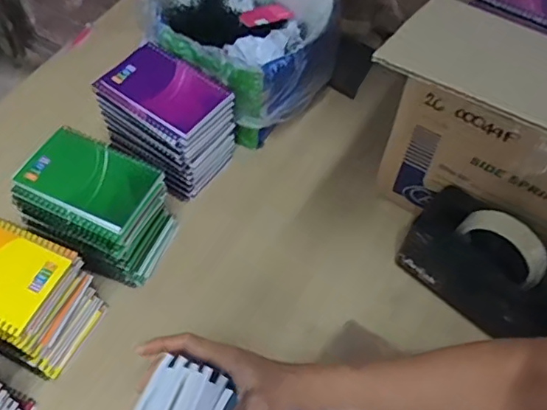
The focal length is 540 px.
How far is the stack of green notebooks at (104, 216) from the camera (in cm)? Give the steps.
Edge pixels: (24, 163), (168, 247)
Physical size: about 17.8 cm
Apparent size = sqrt((168 - 24)^2 + (247 - 163)^2) = 167 px
Distance = focal length * physical size / apparent size = 540 * 17.8 / 167 = 57.6 cm
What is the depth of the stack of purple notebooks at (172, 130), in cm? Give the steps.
Edge pixels: (111, 68), (226, 165)
Physical size: about 17.9 cm
Apparent size = sqrt((226 - 111)^2 + (165 - 68)^2) = 150 px
Distance = focal length * physical size / apparent size = 540 * 17.9 / 150 = 64.4 cm
